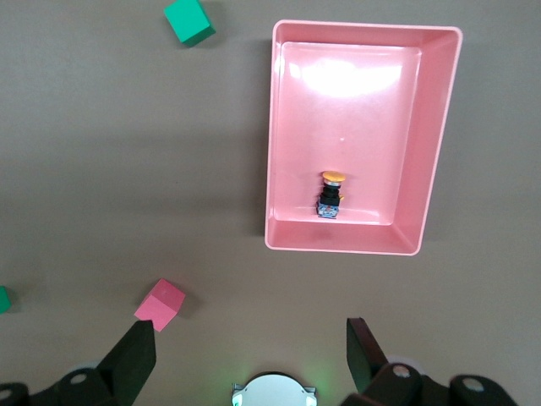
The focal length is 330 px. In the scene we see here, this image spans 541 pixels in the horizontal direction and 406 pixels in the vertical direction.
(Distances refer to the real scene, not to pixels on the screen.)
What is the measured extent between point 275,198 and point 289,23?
28.2cm

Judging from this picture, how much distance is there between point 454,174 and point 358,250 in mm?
227

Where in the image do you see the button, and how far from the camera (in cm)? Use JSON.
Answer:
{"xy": [330, 194], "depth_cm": 55.7}

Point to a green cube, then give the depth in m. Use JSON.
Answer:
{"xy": [189, 20], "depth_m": 0.460}

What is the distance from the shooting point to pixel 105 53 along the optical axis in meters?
0.521

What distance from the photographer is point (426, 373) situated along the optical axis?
71.0 cm

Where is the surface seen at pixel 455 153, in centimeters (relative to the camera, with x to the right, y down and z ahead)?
(31.3, -8.7, 55.6)

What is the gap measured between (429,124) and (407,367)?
17.84 inches

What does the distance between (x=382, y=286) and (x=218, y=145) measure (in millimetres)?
414

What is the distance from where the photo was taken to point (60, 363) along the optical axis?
0.732 m

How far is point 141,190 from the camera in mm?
594

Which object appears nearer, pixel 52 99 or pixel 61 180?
pixel 52 99

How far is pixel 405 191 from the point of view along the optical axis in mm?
556

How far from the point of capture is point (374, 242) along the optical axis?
54.2 centimetres

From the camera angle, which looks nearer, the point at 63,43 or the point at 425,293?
the point at 63,43

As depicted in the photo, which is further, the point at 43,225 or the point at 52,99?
the point at 43,225

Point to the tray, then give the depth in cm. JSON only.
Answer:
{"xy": [439, 136], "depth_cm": 45.6}

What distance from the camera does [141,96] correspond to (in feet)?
1.774

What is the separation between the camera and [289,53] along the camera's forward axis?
1.676 feet

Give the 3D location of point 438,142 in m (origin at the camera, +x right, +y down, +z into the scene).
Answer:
(0.233, -0.087, 0.457)
